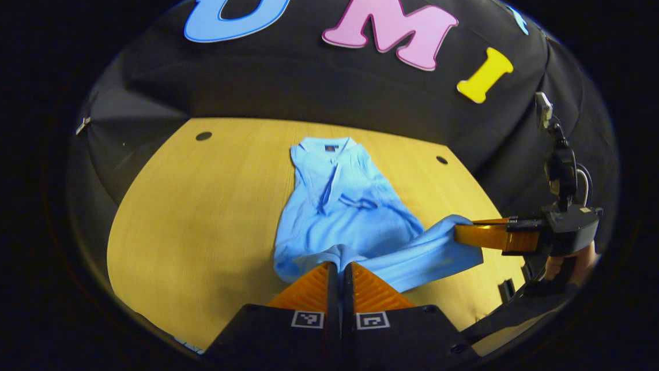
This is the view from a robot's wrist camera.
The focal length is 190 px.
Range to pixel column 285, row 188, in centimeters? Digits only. 37.2
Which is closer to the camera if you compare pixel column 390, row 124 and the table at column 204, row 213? table at column 204, row 213
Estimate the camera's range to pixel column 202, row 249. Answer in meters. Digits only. 0.236
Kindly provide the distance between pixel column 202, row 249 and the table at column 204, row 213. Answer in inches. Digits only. 3.2
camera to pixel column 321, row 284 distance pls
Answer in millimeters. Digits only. 104
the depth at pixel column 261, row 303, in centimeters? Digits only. 20.0
